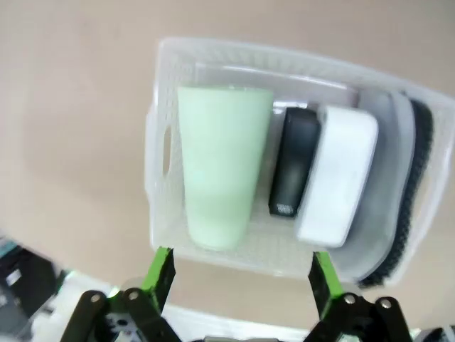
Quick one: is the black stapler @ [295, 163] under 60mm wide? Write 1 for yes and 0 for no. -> 1
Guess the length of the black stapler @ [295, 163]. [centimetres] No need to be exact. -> Approximately 11cm.
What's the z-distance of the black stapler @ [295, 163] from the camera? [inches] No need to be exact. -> Approximately 9in.
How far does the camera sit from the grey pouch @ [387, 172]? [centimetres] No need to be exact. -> Approximately 20cm.
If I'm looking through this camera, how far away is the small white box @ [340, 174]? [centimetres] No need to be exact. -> Approximately 21cm.
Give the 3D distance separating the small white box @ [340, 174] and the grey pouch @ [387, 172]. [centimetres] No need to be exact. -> Approximately 4cm.
